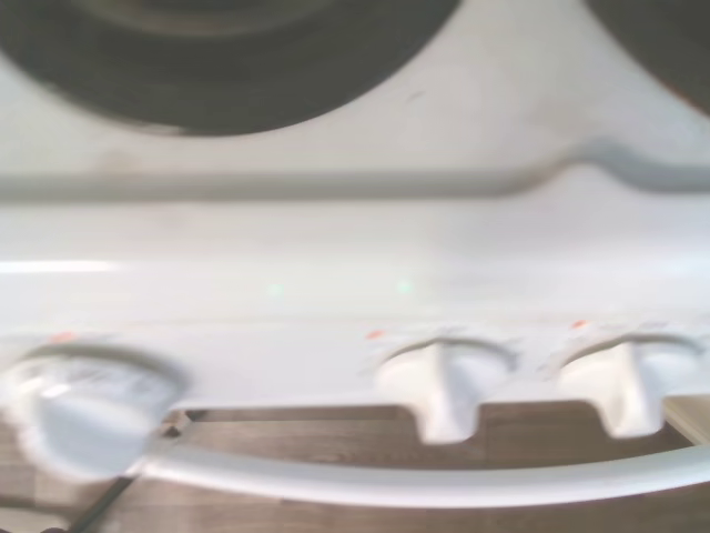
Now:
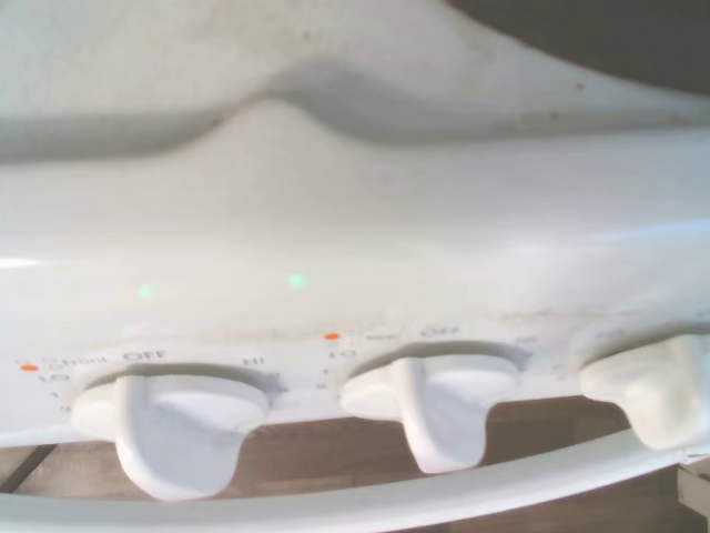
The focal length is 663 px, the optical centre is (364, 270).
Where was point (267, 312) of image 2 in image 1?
[552, 302]
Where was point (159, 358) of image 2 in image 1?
[456, 333]
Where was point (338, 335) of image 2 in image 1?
[583, 324]
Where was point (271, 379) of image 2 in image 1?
[513, 358]
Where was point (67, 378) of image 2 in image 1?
[387, 344]
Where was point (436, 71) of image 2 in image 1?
[676, 147]
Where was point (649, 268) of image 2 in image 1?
out of view
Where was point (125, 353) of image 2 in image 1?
[440, 327]
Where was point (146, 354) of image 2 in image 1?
[450, 330]
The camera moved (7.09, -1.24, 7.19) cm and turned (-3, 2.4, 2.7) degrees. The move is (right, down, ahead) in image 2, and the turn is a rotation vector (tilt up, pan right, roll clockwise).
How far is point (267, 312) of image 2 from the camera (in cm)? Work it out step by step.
Same point in image 1: (552, 302)
Lens distortion: small
Corrected for the turn = (552, 302) rotated by (3, -2.4, -2.7) degrees = (523, 259)
Parallax in x = 523 − 267 = 256 px
Pixels from centre = 523 − 364 = 159 px
Depth = (focal length × move right − pixels from centre × move ahead) / parallax = (663 × 7.09 − 159 × 7.19) / 256 = (4700.67 − 1143.21) / 256 = 3557.46 / 256 = 13.9 cm
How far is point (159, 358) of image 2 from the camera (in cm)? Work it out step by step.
Same point in image 1: (456, 333)
Lens distortion: small
Corrected for the turn = (456, 333) rotated by (3, -2.4, -2.7) degrees = (430, 294)
Parallax in x = 430 − 159 = 271 px
Pixels from centre = 430 − 364 = 66 px
Depth = (focal length × move right − pixels from centre × move ahead) / parallax = (663 × 7.09 − 66 × 7.19) / 271 = (4700.67 − 474.54) / 271 = 4226.13 / 271 = 15.6 cm
